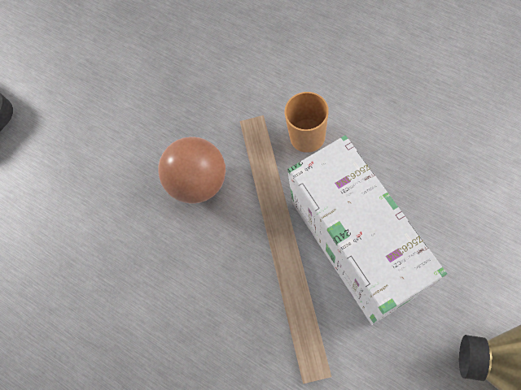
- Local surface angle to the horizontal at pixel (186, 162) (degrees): 10
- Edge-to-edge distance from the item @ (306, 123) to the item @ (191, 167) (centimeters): 6
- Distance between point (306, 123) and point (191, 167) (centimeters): 12
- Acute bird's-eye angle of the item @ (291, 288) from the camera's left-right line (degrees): 77
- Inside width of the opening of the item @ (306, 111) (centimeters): 3
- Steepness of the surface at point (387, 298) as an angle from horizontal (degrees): 0
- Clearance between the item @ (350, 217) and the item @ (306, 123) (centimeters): 3
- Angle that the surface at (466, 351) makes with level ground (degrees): 89
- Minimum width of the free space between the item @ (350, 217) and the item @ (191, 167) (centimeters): 6
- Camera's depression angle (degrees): 70
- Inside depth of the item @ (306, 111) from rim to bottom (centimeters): 4
